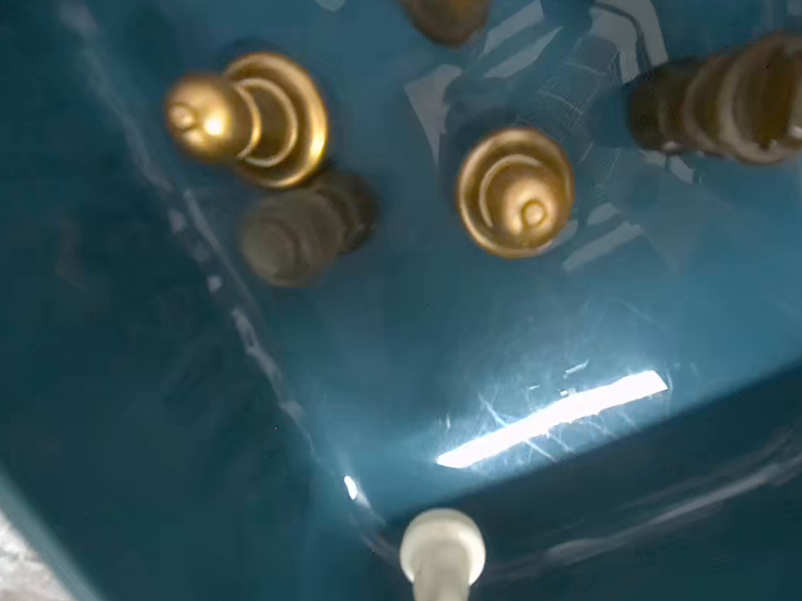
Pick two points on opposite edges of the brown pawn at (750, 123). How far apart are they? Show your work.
Actual size: about 1.6 cm
Edge pixels: (729, 51), (762, 164)
Apparent size = sqrt((762 - 729)^2 + (164 - 51)^2) = 118 px
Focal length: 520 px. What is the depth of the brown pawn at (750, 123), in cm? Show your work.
Distance = focal length * actual size / apparent size = 520 * 1.6 / 118 = 7.1 cm
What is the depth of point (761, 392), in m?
0.130
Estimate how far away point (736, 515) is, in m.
0.131
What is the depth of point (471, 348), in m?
0.130
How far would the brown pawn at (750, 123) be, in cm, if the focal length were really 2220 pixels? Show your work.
Distance = focal length * actual size / apparent size = 2220 * 1.6 / 118 = 30.1 cm
